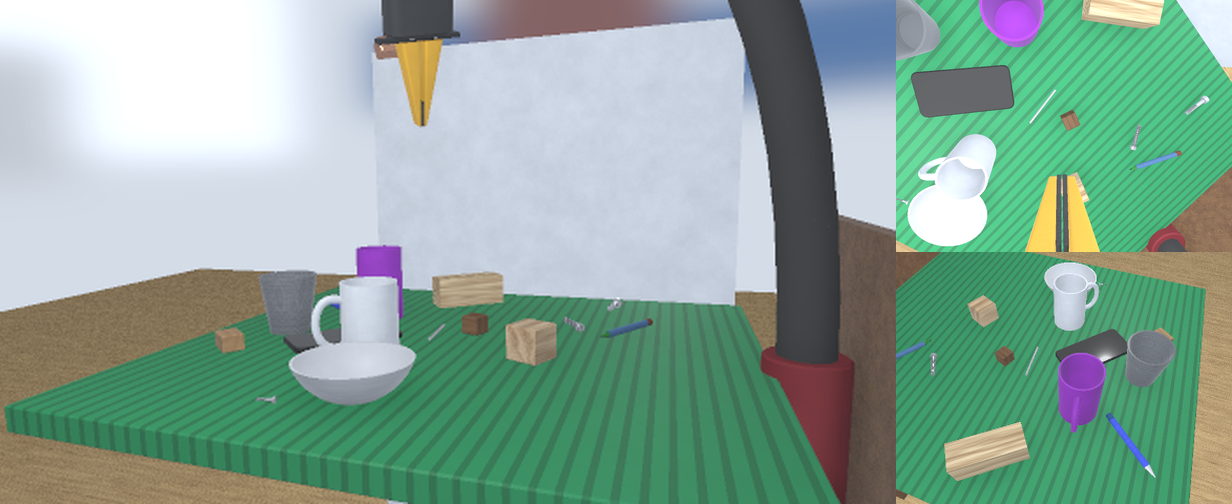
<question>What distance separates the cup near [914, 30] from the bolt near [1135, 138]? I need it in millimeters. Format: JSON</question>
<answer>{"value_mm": 424}</answer>
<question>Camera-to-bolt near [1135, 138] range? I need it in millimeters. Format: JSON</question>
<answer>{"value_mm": 445}</answer>
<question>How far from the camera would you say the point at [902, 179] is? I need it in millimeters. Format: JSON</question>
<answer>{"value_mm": 398}</answer>
